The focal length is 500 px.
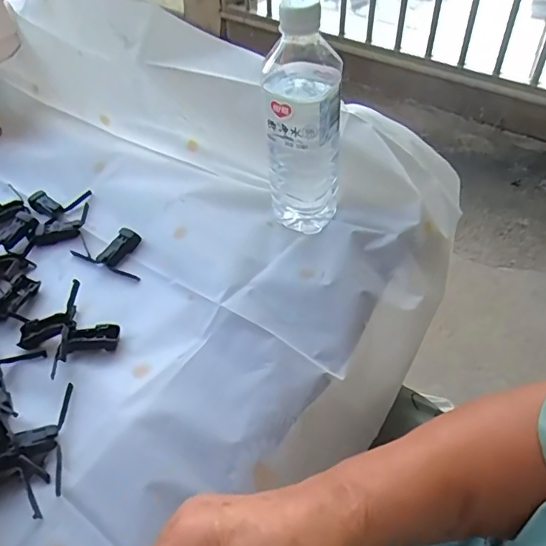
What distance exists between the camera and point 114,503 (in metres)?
0.333

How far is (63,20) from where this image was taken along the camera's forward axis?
23.24 inches

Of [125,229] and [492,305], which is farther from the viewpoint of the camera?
[492,305]

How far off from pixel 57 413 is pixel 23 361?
0.224 feet

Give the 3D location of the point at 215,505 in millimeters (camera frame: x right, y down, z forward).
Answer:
(-26, 107, 232)

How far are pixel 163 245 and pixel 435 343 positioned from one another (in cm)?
69.2

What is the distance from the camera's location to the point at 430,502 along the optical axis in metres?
0.252

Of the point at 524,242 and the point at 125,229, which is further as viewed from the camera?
the point at 524,242

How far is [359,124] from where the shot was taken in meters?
0.519

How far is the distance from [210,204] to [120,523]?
0.301m

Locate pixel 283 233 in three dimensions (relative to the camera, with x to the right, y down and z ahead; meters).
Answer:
(0.011, -0.040, 0.510)

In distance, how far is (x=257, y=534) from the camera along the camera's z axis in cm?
21.7

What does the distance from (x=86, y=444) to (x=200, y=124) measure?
35.4 cm

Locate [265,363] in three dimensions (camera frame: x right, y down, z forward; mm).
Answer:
(-6, 72, 398)

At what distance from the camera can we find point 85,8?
22.07 inches

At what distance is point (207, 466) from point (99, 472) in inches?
2.92

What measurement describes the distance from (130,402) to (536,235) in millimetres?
1187

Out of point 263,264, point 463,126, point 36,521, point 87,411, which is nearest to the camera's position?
point 36,521

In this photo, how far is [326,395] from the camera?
389 millimetres

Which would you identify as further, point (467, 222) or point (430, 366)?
point (467, 222)

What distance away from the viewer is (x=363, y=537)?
0.761 feet

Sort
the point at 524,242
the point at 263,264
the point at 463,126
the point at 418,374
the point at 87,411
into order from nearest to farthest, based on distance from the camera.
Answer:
the point at 87,411
the point at 263,264
the point at 418,374
the point at 524,242
the point at 463,126

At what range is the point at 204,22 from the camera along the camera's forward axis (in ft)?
7.452
